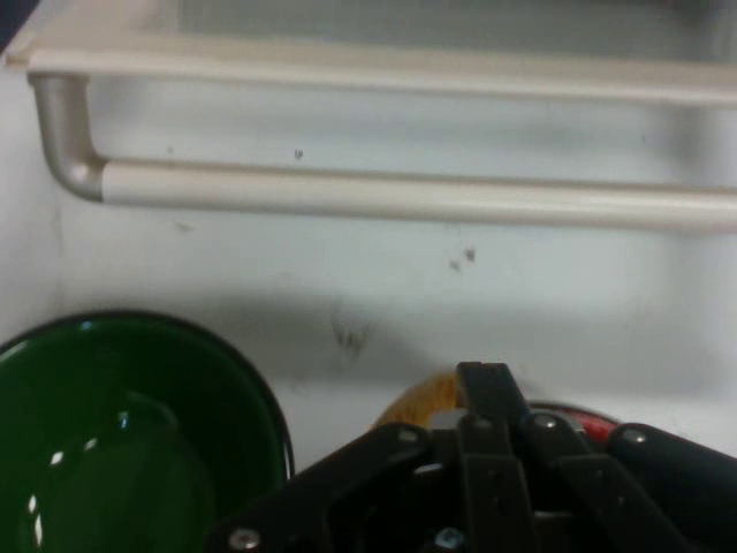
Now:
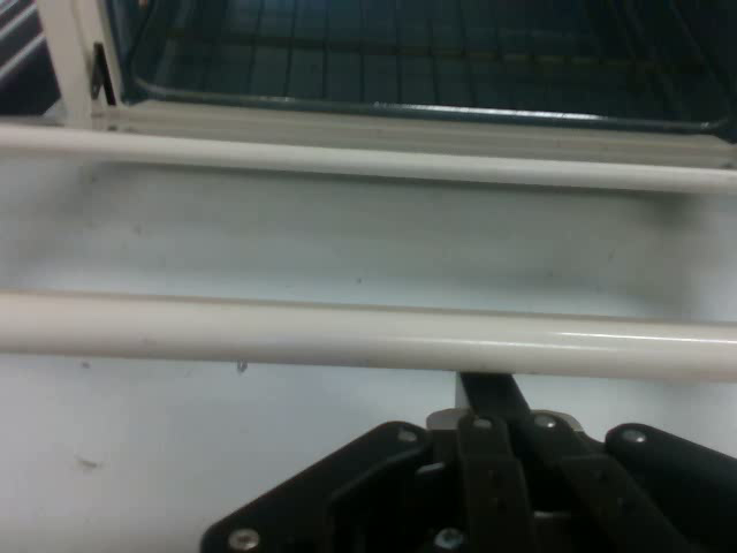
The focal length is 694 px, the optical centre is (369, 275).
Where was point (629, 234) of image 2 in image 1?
[641, 41]
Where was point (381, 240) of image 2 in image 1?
[414, 47]
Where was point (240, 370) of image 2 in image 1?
[295, 160]
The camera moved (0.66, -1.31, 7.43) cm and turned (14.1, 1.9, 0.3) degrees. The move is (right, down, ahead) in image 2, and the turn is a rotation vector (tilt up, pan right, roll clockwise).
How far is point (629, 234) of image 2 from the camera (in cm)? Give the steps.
In image 1: (641, 41)
Lens distortion: small
Without the rotation = (641, 41) rotated by (-14.1, -1.9, -0.3) degrees = (601, 220)
Shift in x = 601 - 629 = -28 px
Pixels from centre = 601 - 369 = 232 px
Depth = (focal length × move right - pixels from centre × move ahead) / shift = (694 × 0.66 - 232 × 7.43) / (-28) = (458.04 - 1723.76) / (-28) = -1265.72 / (-28) = 45.2 cm
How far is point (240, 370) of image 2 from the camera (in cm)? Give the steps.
In image 1: (295, 160)
Lens distortion: small
Without the rotation = (295, 160) rotated by (-14.1, -1.9, -0.3) degrees = (272, 332)
Shift in y = 332 - 370 = -38 px
Pixels from centre = 332 - 275 = 57 px
Depth = (focal length × move down - pixels from centre × move ahead) / shift = (694 × (-1.31) - 57 × 7.43) / (-38) = (-909.14 - 423.51) / (-38) = -1332.65 / (-38) = 35.1 cm
